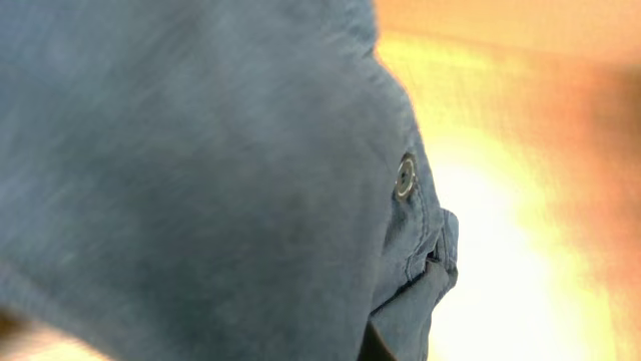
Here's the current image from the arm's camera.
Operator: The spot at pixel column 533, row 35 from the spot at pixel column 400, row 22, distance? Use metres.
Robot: about 0.159m
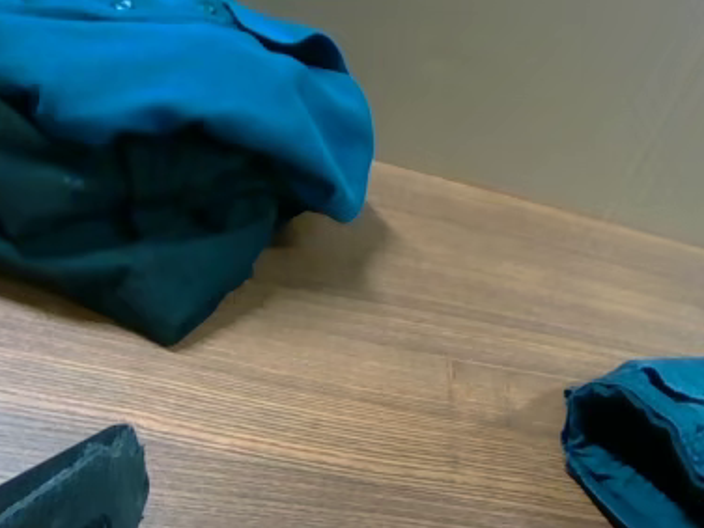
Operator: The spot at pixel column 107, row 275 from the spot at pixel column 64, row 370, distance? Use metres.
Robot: about 0.051m
